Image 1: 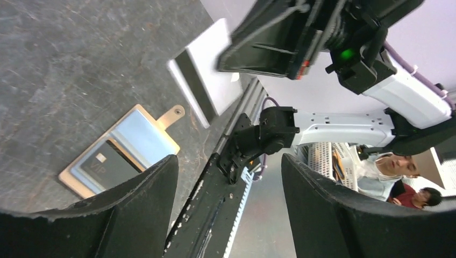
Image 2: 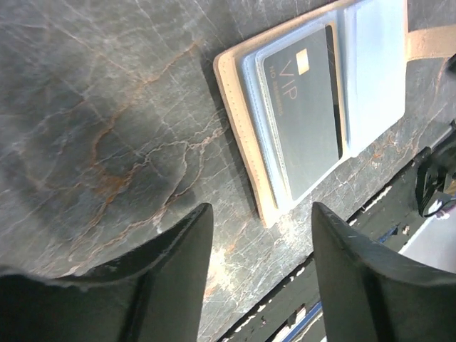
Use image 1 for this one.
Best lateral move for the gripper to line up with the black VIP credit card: left.
